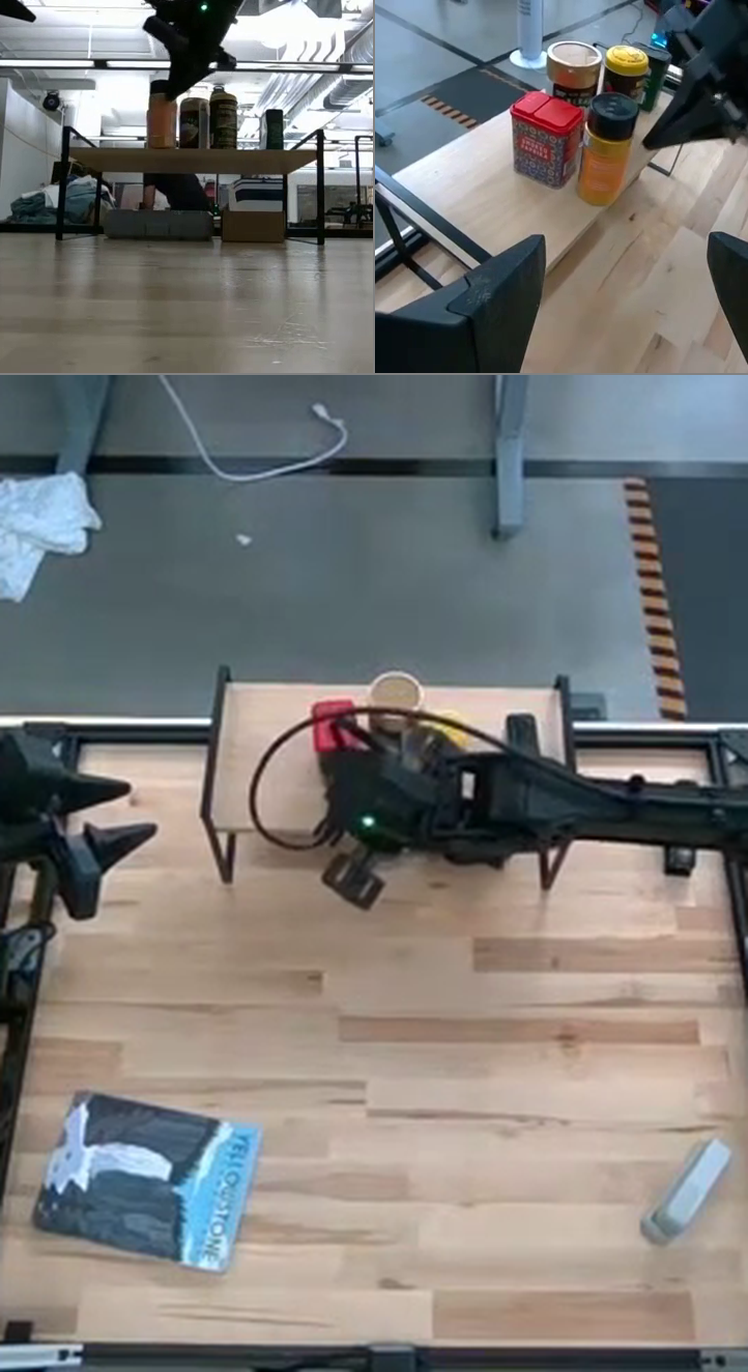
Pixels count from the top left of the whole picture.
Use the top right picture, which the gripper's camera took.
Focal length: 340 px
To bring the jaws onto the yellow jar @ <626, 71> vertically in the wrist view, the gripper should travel 52 mm up.
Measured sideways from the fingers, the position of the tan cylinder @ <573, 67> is 30 mm left.
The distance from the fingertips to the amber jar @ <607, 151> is 202 mm.
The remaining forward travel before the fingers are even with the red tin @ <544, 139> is 225 mm.
